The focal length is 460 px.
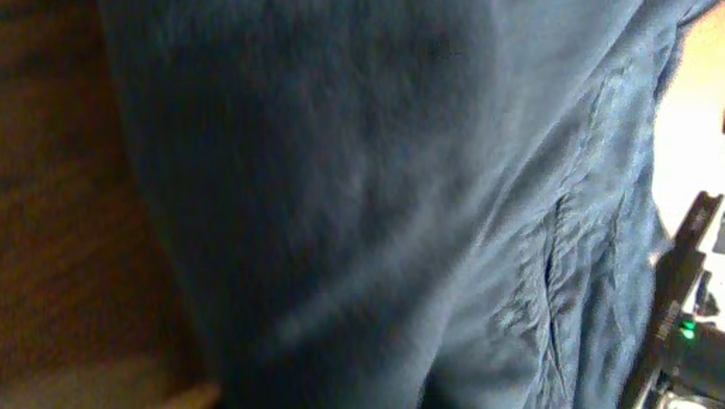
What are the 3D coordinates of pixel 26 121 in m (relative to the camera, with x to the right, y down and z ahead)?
(-0.046, -0.011, 0.059)

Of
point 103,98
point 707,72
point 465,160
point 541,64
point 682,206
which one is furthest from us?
point 682,206

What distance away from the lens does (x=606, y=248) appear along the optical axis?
0.23m

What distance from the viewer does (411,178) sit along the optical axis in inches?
3.55

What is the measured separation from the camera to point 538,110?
138 millimetres

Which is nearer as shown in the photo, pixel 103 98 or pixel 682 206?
pixel 103 98

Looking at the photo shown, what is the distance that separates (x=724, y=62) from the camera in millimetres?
392

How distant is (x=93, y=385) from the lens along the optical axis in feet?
0.25

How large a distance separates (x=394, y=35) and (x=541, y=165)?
0.09 m

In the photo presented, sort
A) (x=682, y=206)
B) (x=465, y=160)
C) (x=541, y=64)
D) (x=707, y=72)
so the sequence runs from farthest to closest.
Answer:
1. (x=682, y=206)
2. (x=707, y=72)
3. (x=541, y=64)
4. (x=465, y=160)

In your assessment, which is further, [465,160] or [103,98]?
[465,160]

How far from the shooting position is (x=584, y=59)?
149mm

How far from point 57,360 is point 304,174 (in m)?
0.05

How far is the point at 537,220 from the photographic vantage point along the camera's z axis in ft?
0.54

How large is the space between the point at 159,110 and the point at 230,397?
4.9 centimetres

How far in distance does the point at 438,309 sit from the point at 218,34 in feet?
0.23

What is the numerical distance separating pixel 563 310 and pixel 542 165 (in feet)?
0.27

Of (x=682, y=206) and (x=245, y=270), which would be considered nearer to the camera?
(x=245, y=270)

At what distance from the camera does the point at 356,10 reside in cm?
7.7

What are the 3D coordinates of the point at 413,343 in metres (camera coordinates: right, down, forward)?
(0.010, 0.027, 0.090)

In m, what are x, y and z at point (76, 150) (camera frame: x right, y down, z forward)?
(-0.042, -0.008, 0.064)

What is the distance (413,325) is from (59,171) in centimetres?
6.7

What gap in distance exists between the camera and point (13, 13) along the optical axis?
0.180ft
